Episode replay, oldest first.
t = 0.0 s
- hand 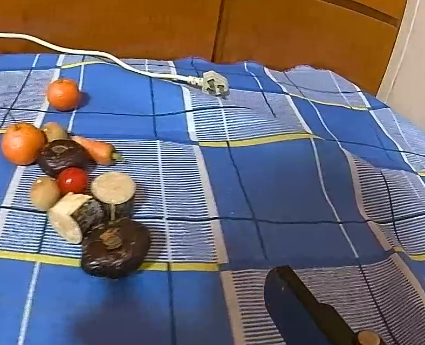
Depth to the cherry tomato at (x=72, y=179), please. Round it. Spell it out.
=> twenty-five centimetres
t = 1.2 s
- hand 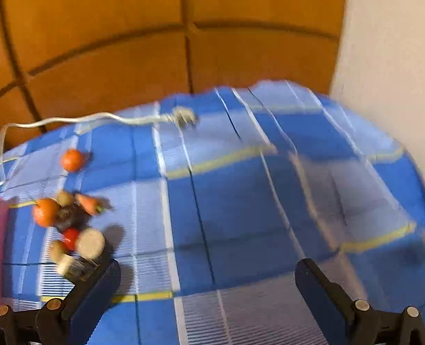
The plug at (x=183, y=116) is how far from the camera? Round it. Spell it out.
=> thirty-four centimetres
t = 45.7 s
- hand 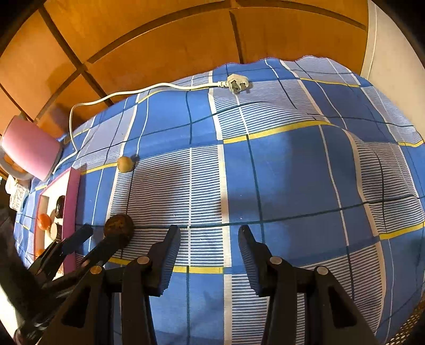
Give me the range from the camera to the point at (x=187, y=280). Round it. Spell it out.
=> fifteen centimetres
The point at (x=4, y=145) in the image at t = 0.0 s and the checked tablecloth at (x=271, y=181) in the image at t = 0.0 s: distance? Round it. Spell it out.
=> twenty-six centimetres
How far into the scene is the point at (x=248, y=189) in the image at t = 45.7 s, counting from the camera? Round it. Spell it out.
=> seventeen centimetres
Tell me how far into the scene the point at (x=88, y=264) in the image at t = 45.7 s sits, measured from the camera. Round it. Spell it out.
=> ten centimetres
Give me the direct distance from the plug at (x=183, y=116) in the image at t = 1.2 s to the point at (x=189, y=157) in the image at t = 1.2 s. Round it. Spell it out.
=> nine centimetres
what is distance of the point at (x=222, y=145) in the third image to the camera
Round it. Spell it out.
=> twenty-one centimetres
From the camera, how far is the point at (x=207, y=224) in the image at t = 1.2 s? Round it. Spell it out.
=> twenty-three centimetres
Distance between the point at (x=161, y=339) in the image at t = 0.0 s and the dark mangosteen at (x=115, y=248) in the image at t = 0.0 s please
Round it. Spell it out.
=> six centimetres
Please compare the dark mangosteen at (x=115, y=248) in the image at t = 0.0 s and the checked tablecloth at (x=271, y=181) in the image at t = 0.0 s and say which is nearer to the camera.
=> the dark mangosteen
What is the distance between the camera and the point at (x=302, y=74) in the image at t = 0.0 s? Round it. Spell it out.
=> fifty-seven centimetres
